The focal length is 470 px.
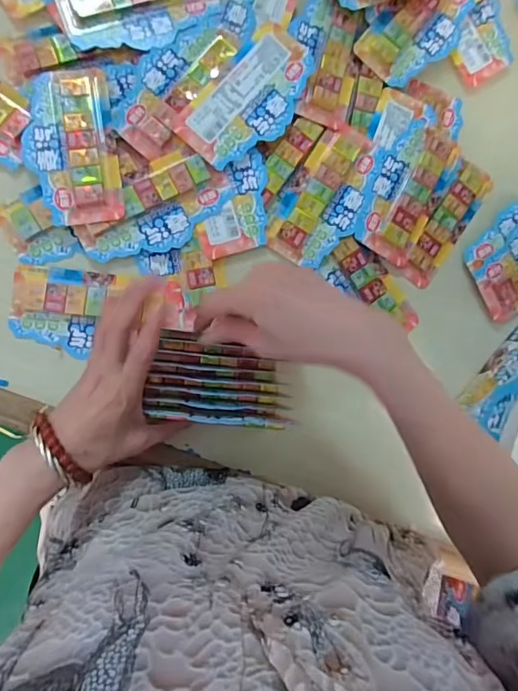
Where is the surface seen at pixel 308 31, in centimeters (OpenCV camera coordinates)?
(5.0, -31.3, 44.5)

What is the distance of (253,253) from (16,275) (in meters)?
0.22

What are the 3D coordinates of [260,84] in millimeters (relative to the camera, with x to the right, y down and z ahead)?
(1, -247, 425)

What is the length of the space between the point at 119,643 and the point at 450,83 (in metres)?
0.56

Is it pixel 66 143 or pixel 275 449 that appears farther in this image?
pixel 275 449

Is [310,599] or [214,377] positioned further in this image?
[214,377]

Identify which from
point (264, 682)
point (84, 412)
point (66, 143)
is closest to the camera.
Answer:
point (264, 682)

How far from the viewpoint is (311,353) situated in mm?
315

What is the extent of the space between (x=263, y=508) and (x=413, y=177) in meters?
0.34

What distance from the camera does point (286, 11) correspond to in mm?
438

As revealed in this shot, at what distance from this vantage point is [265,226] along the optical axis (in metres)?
0.45

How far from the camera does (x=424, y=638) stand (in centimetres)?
23.5

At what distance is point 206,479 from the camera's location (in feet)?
1.36

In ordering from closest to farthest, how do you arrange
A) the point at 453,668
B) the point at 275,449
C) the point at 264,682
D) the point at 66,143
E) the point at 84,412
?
the point at 264,682
the point at 453,668
the point at 84,412
the point at 66,143
the point at 275,449

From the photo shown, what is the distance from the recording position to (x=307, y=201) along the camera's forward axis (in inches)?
17.56

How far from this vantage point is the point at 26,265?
0.41 m

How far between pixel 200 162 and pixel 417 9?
10.78 inches

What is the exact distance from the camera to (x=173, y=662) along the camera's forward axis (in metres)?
0.20

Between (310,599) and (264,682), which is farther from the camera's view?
(310,599)

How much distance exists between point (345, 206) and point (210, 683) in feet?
1.29

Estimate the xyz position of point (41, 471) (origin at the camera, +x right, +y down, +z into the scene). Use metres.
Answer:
(-0.162, 0.091, 0.355)

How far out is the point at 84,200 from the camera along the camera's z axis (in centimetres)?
39.5

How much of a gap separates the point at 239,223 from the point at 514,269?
0.29 meters
